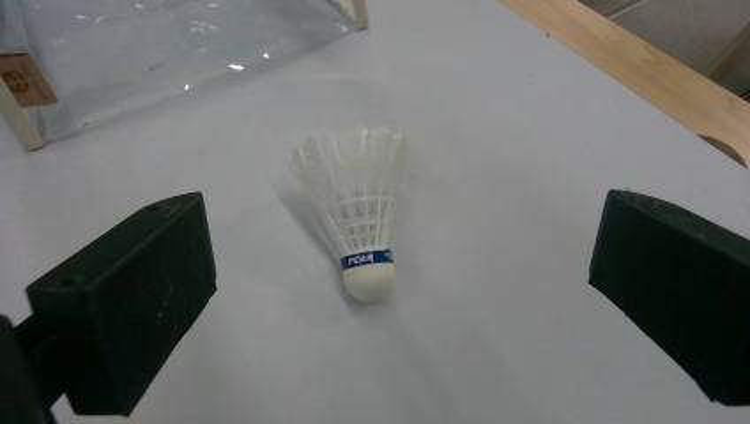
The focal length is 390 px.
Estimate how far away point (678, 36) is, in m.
1.44
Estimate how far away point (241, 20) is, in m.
0.31
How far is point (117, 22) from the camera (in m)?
0.31
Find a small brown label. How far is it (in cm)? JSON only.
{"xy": [23, 80], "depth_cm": 20.9}
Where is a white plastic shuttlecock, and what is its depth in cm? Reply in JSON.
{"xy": [347, 163], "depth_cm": 18.2}
